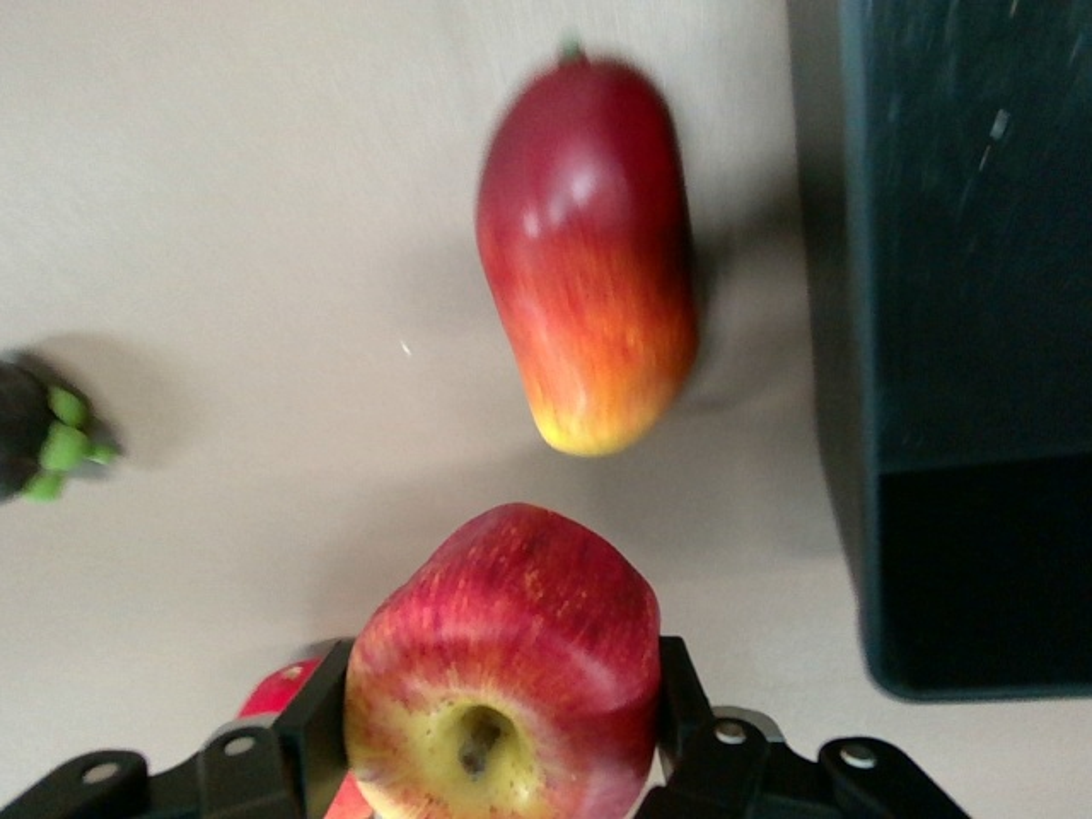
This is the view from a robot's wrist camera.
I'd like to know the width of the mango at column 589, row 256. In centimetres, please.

About 5.8cm across.

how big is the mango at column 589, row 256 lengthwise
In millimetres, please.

I'd put the mango at column 589, row 256 at 112mm.

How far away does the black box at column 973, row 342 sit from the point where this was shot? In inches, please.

Somewhere near 8.7in.

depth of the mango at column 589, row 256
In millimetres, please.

Roughly 172mm from the viewpoint.

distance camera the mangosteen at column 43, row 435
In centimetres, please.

Somewhere near 26.6cm.

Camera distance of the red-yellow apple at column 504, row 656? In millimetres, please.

It's roughly 120mm from the lens.

